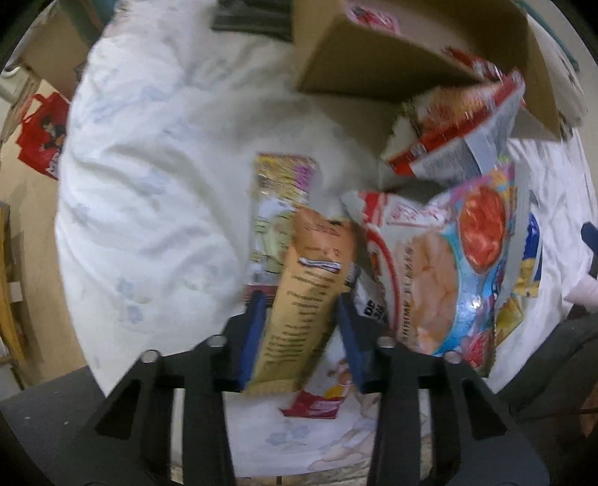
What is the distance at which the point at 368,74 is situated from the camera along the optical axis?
10.6 centimetres

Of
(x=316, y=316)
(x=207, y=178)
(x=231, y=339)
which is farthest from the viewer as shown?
(x=207, y=178)

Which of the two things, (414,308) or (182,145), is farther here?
(182,145)

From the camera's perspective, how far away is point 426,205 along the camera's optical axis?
3.93 inches

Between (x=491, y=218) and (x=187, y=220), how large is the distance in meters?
0.165

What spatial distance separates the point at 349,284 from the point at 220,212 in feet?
0.286

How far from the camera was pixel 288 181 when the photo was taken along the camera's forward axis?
0.434 ft

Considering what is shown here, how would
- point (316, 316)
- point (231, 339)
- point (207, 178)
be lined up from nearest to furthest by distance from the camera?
point (231, 339)
point (316, 316)
point (207, 178)

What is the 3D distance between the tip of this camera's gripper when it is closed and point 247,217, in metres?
0.058

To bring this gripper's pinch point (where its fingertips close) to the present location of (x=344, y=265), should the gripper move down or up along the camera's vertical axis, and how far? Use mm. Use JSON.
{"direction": "up", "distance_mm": 22}

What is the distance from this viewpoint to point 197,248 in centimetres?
13.2

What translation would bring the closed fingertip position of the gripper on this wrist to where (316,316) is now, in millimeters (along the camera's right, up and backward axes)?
(9, -4, 17)

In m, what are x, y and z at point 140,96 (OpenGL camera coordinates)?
(-0.136, 0.122, -0.131)

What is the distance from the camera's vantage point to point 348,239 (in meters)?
0.125

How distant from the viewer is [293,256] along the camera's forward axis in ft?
0.368

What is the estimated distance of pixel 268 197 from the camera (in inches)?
5.10

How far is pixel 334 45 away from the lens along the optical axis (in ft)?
0.246

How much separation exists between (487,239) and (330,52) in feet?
0.368

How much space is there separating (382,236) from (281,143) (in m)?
0.088

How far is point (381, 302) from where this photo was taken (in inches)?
4.87

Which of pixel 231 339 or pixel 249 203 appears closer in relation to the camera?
pixel 231 339

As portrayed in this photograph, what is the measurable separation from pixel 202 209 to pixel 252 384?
106 mm

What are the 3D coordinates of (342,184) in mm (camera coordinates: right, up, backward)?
(28, 37, -148)

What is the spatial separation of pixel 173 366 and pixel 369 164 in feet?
0.528

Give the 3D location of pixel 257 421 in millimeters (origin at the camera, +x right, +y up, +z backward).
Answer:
(-30, -127, -123)

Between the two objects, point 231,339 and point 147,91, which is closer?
point 231,339

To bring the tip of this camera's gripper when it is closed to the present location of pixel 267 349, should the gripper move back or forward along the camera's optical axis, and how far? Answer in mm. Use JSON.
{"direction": "back", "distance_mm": 29}
